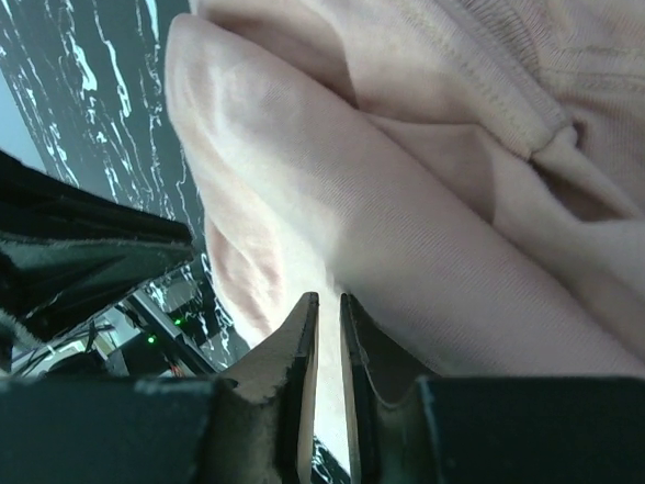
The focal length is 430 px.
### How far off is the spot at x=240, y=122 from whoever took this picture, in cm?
13.6 centimeters.

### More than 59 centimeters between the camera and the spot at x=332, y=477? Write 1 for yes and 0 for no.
0

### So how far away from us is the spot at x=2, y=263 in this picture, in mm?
174 millimeters.

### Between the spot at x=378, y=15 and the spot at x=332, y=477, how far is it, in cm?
39.2 centimeters.

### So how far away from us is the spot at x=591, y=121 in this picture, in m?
0.096 meters.

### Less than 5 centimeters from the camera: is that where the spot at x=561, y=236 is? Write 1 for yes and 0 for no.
0

